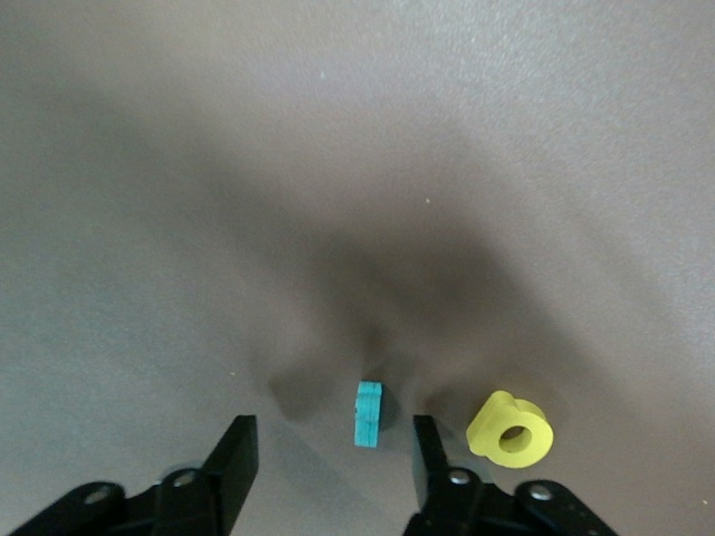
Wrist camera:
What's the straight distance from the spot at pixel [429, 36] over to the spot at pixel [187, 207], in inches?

3.4

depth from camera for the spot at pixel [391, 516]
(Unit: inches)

6.8

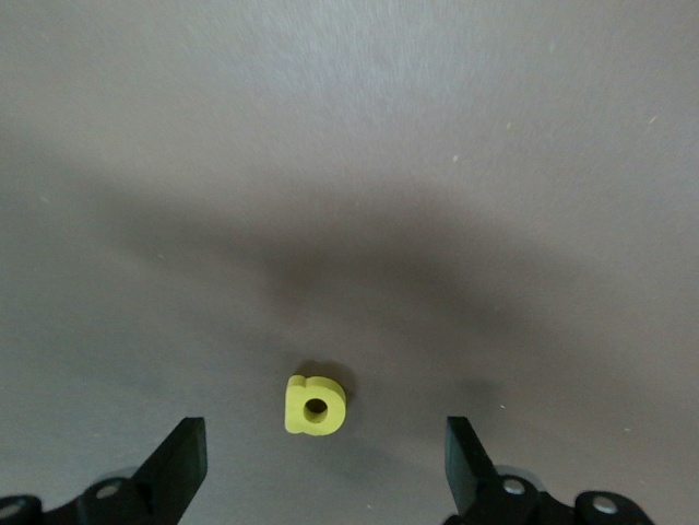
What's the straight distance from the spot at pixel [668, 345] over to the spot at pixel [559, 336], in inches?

1.7

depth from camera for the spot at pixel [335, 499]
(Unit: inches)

7.6

